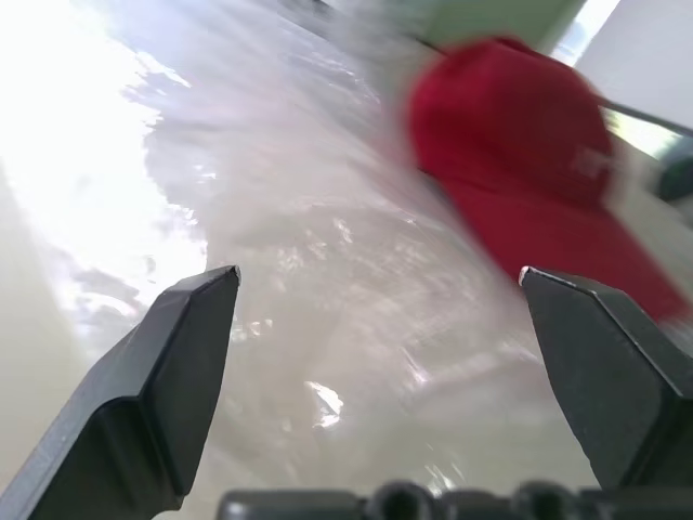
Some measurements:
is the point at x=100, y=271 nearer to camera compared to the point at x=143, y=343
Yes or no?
No.
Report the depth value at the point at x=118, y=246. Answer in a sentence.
The camera is 14.6 cm from the point at x=118, y=246.
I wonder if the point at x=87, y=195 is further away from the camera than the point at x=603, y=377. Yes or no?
Yes.
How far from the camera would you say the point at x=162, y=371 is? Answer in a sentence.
The camera is 6.4 cm from the point at x=162, y=371.
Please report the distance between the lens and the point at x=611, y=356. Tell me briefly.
Close to 7.2 cm.
